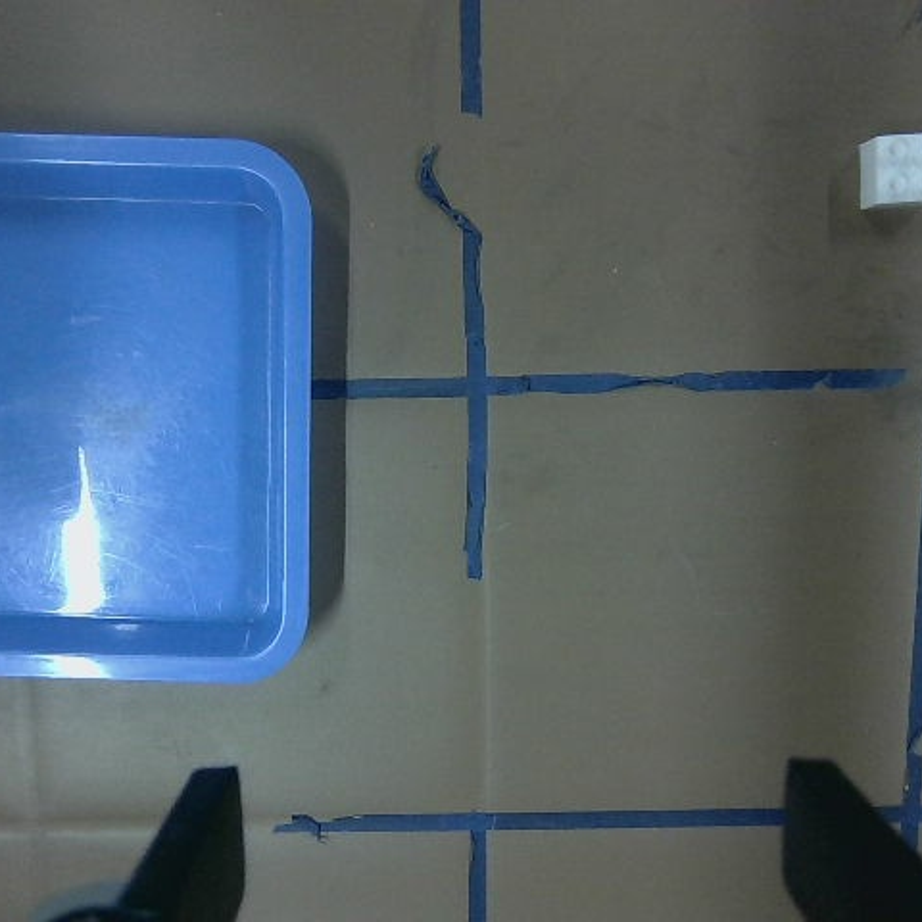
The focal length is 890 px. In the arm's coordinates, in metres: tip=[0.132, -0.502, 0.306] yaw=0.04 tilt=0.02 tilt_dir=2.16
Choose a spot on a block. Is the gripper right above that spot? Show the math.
Block: at (901, 164)
Spot straight below the gripper: (474, 528)
Offset right in the image ≈ 0.207 m
Offset up in the image ≈ 0.177 m
Image right, in the arm's axes = (cos(yaw), sin(yaw)) = (cos(0.04), sin(0.04)) = (0.999, 0.040)
Image up, in the arm's axes = (-sin(yaw), cos(yaw)) = (-0.040, 0.999)
Move = offset right × image right + offset up × image up = 0.207 × (0.999, 0.040) + 0.177 × (-0.040, 0.999) = (0.200, 0.185) m
Goal = tip + move = (0.132, -0.502) + (0.200, 0.185) = (0.332, -0.317) m
Length of the move = √(0.200² + 0.185²) = 0.272 m
Lined up (within 0.02 m)? 0.272 ≥ 0.02, so no
